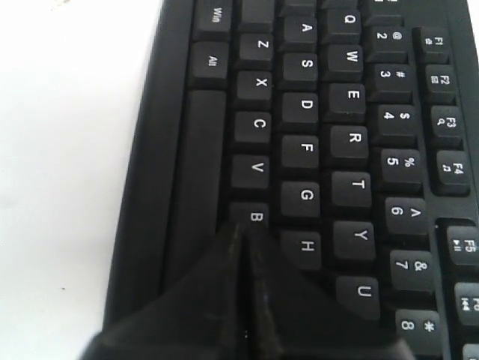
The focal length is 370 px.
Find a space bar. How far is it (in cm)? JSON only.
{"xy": [197, 180], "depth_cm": 14.2}
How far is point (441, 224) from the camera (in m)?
0.14
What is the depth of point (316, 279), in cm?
12.8
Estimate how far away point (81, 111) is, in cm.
17.1
